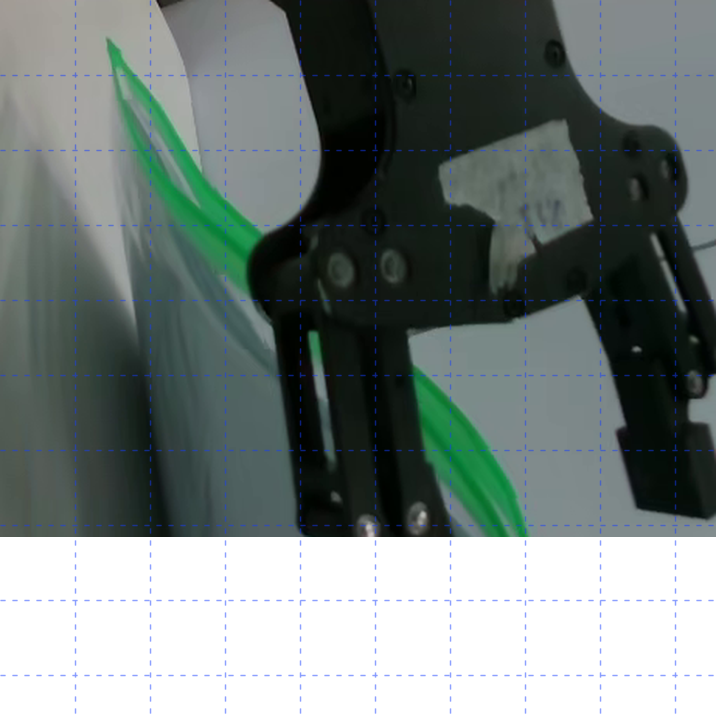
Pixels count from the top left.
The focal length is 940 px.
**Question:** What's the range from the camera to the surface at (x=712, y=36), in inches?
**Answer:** 24.6 inches.

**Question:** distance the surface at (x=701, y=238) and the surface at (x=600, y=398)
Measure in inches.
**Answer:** 4.7 inches.

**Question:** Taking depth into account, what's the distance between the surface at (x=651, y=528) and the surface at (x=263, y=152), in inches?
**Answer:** 14.9 inches.

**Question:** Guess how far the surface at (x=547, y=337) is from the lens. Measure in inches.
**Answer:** 20.6 inches.

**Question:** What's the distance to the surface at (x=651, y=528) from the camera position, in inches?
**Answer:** 17.8 inches.

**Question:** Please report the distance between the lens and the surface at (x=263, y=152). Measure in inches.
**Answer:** 27.2 inches.

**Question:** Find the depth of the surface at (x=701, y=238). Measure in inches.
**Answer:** 21.4 inches.

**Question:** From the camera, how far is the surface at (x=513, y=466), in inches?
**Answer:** 19.2 inches.

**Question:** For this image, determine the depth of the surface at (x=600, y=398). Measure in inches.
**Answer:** 19.5 inches.

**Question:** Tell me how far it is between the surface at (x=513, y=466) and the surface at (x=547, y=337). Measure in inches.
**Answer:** 3.0 inches.

